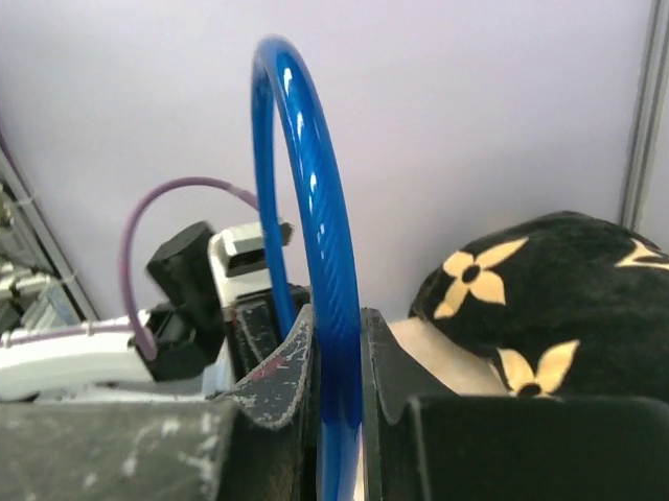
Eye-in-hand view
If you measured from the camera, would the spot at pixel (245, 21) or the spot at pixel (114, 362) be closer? the spot at pixel (114, 362)
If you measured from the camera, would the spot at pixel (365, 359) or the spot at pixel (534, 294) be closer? the spot at pixel (365, 359)
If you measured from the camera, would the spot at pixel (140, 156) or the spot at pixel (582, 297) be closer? the spot at pixel (582, 297)
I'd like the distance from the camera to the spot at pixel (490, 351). roughly 62 centimetres
